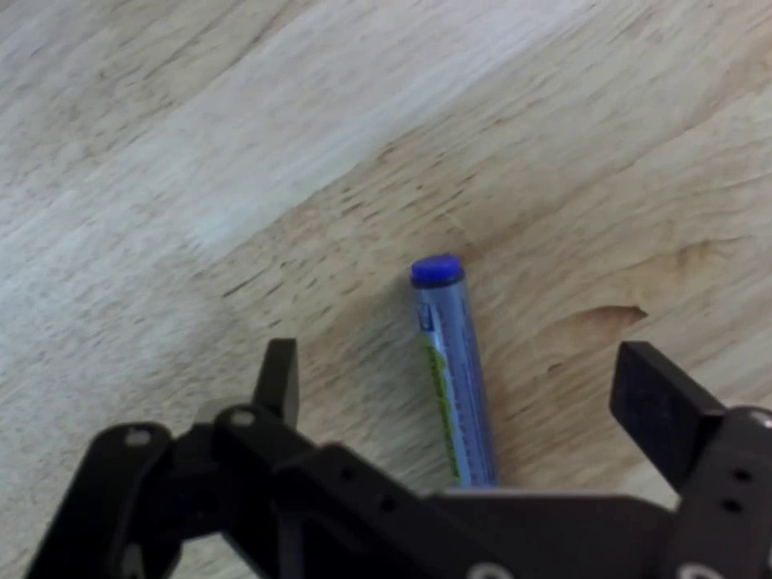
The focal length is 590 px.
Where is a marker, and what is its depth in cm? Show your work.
Position in the image: (437, 272)
Endpoints: (433, 376), (481, 368)
Size in the image = √((481 - 433)² + (376 - 368)²) = 49 px
Actual size ≈ 1.7 cm
Distance from the camera = focal length × actual size / size in the image = 590 × 1.7 / 49 = 20.5 cm
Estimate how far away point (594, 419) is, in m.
0.225
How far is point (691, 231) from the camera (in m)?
0.206
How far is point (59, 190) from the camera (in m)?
0.214
